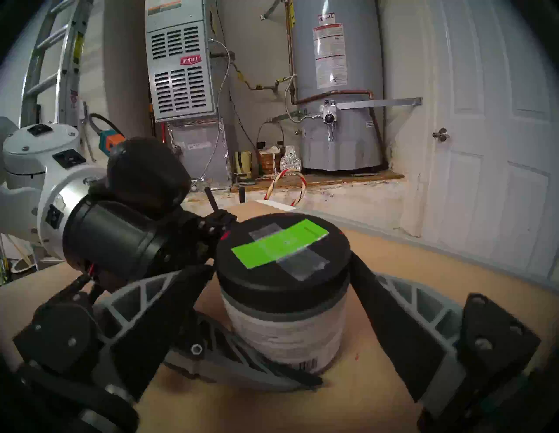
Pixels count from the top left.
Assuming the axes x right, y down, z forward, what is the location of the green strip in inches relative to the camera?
0.0, 0.7, 4.3
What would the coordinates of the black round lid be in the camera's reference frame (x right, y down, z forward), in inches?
-0.2, 1.2, 3.3
